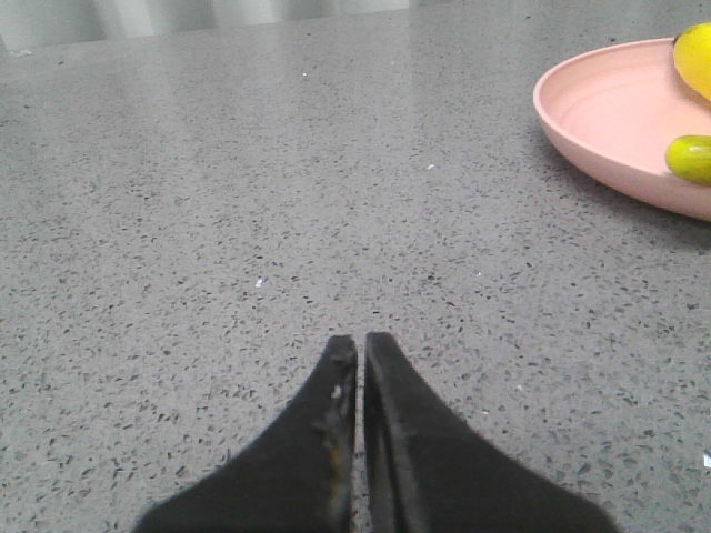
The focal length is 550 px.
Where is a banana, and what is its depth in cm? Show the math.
Location: (691, 159)
Endpoints: (688, 136), (688, 180)
Size in the image = 180 - 136 = 44 px
Actual size ~ 1.5 cm
Distance = focal length * actual size / size in the image = 550 * 1.5 / 44 = 18.8 cm
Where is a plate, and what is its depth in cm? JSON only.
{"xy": [606, 111], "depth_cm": 31.5}
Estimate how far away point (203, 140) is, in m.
0.360
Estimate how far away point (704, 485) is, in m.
0.139
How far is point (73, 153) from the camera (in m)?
0.363
